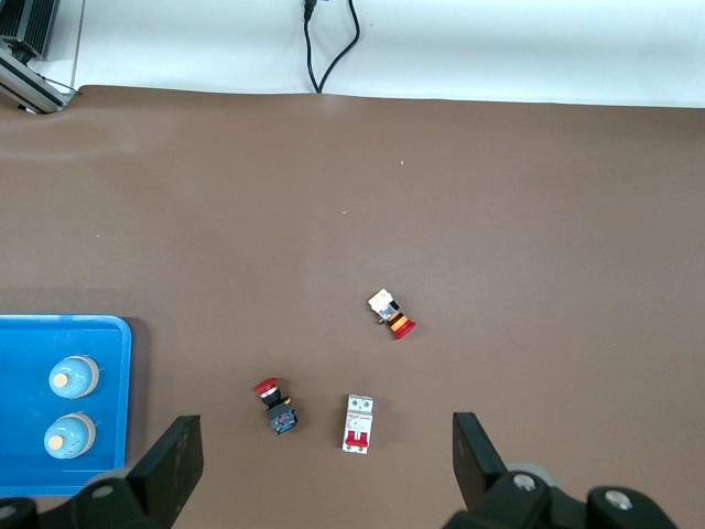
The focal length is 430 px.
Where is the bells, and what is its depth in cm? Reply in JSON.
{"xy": [69, 438], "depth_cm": 61.7}
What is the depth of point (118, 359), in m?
0.67
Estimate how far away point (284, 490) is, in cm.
64.6
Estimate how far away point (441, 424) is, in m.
0.66
